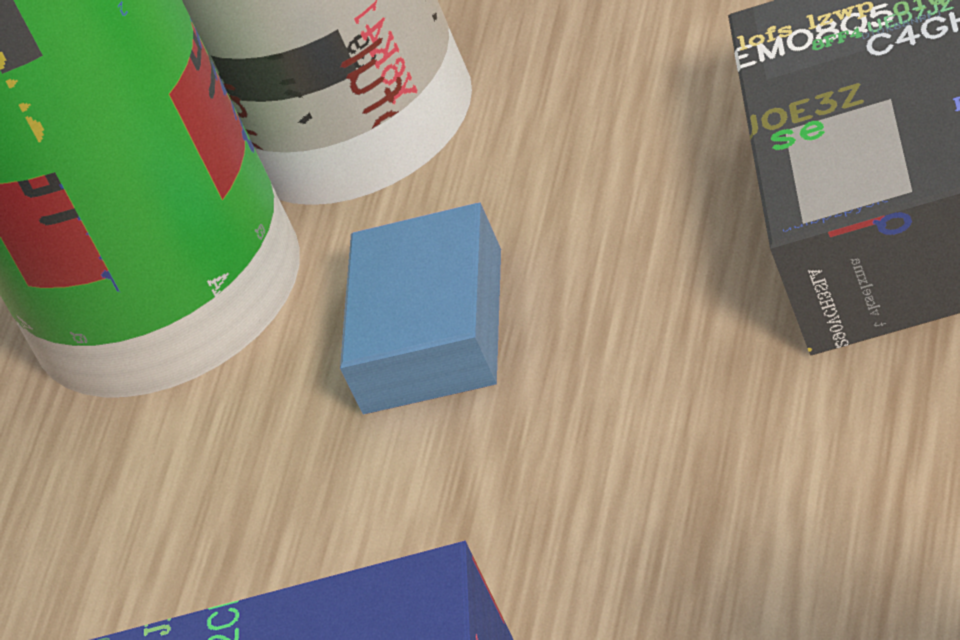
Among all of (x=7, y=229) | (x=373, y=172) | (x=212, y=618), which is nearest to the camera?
(x=212, y=618)

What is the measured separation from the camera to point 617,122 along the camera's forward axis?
0.743 m

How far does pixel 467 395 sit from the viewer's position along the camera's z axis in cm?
69.8

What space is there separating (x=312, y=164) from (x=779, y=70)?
0.110 meters

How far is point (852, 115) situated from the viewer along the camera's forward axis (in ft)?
2.210

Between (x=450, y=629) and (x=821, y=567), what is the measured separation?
0.389 ft

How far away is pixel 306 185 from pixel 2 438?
0.269 ft

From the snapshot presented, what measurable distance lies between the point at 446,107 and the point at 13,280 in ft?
0.329

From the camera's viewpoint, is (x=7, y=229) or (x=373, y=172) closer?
(x=7, y=229)

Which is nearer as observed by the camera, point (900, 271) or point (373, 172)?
point (900, 271)

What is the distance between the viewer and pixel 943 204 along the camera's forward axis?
25.62 inches

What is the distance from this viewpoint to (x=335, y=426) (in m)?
0.704

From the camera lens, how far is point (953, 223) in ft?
2.145

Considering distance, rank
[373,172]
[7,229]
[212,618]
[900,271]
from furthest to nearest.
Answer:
[373,172], [7,229], [900,271], [212,618]

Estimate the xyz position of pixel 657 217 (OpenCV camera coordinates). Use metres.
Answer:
(0.035, -0.020, 0.717)

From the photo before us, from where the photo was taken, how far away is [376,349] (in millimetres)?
694

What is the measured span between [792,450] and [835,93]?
0.231 feet

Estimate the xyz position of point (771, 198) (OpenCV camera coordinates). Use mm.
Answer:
(53, -22, 664)

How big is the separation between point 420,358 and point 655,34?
0.107m

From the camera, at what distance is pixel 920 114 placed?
2.190 feet

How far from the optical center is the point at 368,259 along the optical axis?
0.714 m

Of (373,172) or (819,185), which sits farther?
(373,172)

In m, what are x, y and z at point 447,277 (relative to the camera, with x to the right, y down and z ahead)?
(-0.006, -0.008, 0.702)
